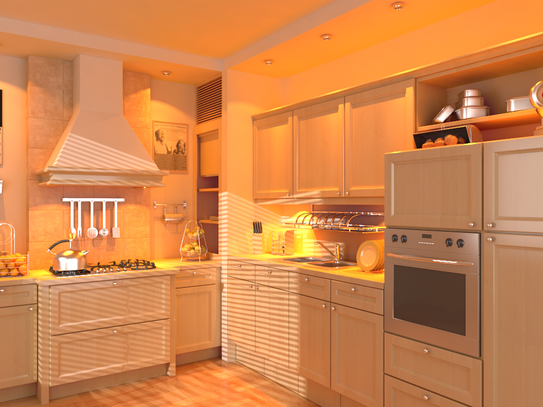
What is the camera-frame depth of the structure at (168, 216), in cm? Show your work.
Edges: (154, 201), (182, 221)
Real span across the view ≈ 34.1 cm
Span in pixels = √((182 − 154)² + (221 − 201)²) = 34 px
Focal length ≈ 470 px
Depth = focal length × real span / span in pixels = 470 × 34.1 / 34 = 471.4 cm
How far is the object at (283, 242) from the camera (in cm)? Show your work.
Edges: (283, 229), (283, 255)
Real span across the view ≈ 22.7 cm
Span in pixels = 255 − 229 = 26 px
Depth = focal length × real span / span in pixels = 470 × 22.7 / 26 = 410.3 cm
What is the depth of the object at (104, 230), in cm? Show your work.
Edges: (103, 200), (103, 236)
Real span across the view ≈ 31.5 cm
Span in pixels = 236 − 200 = 36 px
Depth = focal length × real span / span in pixels = 470 × 31.5 / 36 = 411.2 cm
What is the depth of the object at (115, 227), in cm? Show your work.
Edges: (116, 200), (116, 237)
Real span across the view ≈ 33.0 cm
Span in pixels = 237 − 200 = 37 px
Depth = focal length × real span / span in pixels = 470 × 33.0 / 37 = 419.2 cm
